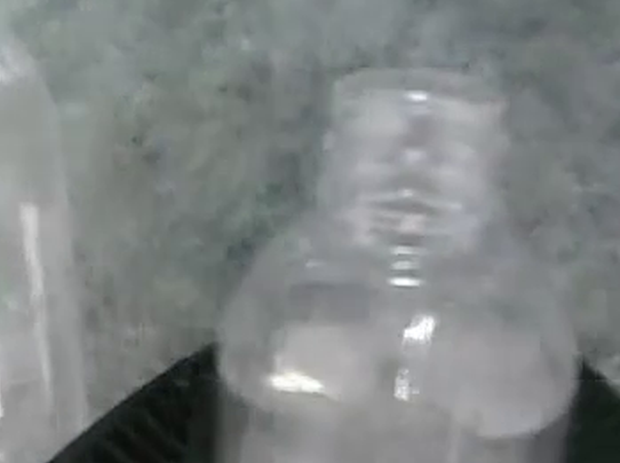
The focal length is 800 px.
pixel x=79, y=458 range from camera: 0.100 meters.
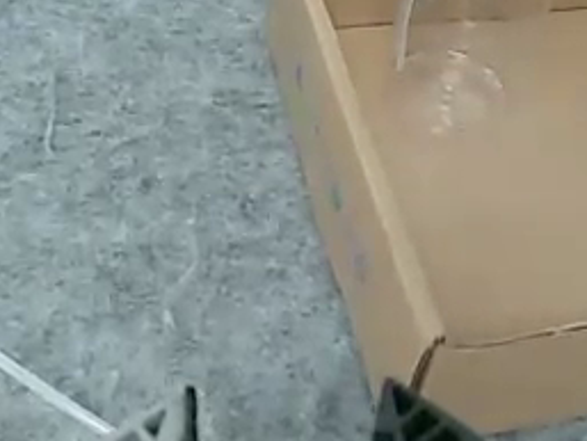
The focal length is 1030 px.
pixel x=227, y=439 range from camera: 0.299 meters.
